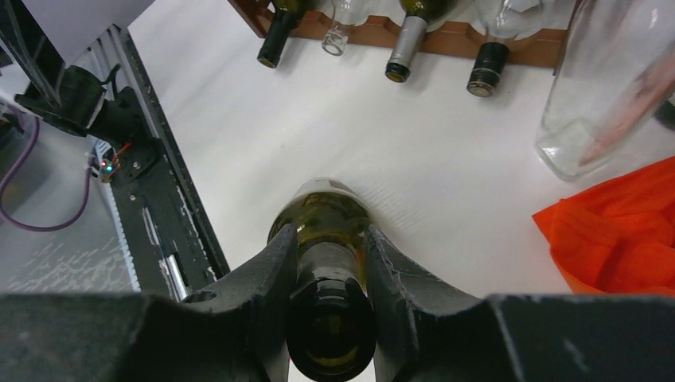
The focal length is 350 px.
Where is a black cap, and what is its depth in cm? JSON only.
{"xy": [493, 53], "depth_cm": 33.8}
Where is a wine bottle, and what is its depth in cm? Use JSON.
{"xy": [286, 25], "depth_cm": 47.6}
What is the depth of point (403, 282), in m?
0.084
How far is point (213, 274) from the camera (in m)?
0.441
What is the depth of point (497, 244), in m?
0.328
